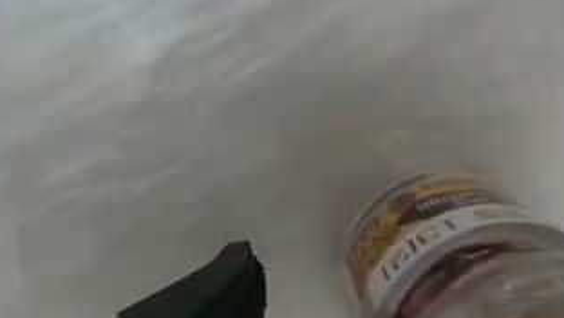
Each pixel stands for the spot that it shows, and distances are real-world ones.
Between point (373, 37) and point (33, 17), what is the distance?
58 mm

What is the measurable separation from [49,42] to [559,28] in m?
0.09

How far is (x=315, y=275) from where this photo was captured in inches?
4.72

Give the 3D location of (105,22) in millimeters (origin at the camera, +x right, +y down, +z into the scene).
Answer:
(-29, -23, 107)

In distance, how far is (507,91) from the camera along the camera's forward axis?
0.11 metres

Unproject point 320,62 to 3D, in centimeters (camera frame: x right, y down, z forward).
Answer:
(0.8, -1.8, 11.0)

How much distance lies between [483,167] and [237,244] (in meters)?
0.05

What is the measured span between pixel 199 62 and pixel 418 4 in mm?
41

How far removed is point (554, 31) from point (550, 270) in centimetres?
5.8

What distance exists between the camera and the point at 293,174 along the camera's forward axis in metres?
0.12

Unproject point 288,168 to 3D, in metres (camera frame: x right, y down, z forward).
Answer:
(0.002, 0.002, 0.115)

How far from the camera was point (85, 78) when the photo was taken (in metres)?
0.11

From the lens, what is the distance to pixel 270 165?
11.4cm

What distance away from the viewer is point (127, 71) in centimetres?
10.9

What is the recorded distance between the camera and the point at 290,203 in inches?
4.57

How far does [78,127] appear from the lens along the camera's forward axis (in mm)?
111

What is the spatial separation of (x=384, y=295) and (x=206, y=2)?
59 mm

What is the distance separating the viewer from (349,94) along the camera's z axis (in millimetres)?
112
